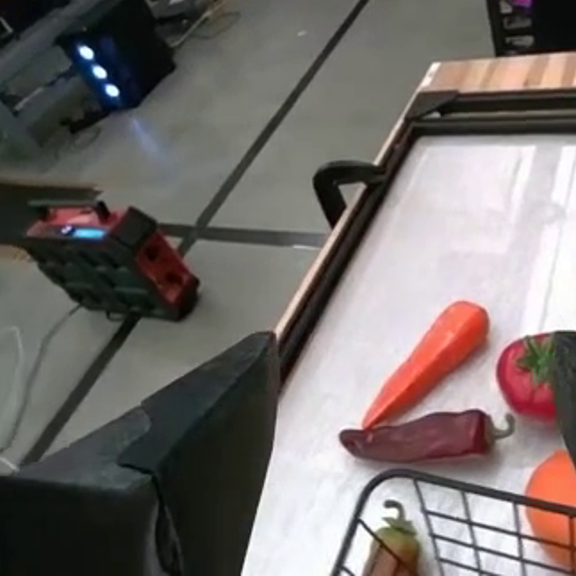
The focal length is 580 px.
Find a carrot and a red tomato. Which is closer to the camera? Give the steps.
Carrot: at (455, 336), depth ~ 49.9 cm
Red tomato: at (526, 355), depth ~ 42.9 cm
Comparison: 42.9 < 49.9
Answer: red tomato
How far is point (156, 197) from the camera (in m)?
2.54
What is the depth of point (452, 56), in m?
2.58
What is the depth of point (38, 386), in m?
1.95
